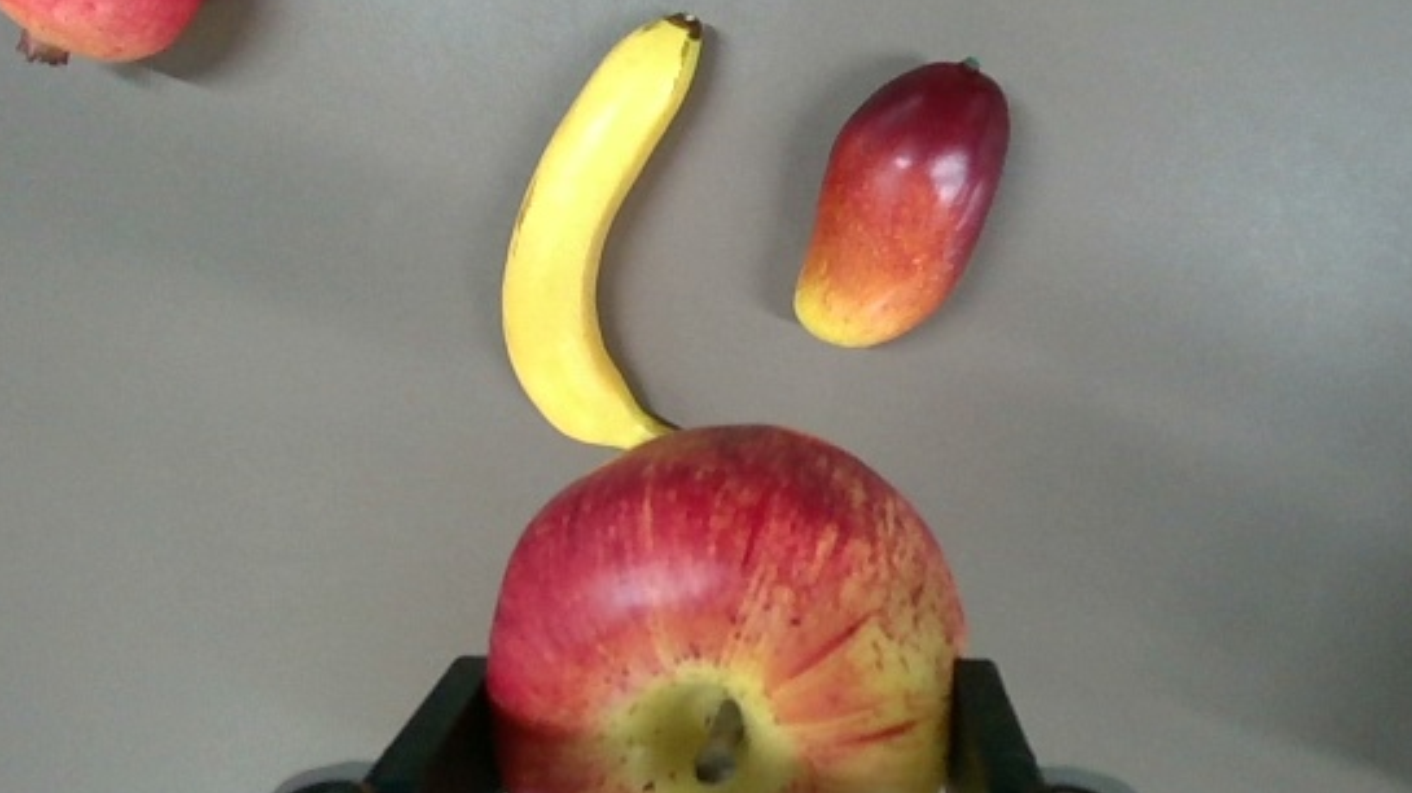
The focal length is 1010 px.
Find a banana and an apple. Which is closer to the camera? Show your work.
Banana: pixel (612, 128), depth ≈ 39.7 cm
Apple: pixel (729, 633), depth ≈ 12.8 cm
Depths: 12.8 < 39.7
Closer to the camera: apple
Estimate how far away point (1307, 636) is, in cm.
47.2
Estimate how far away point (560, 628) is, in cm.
13.3
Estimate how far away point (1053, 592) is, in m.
0.47
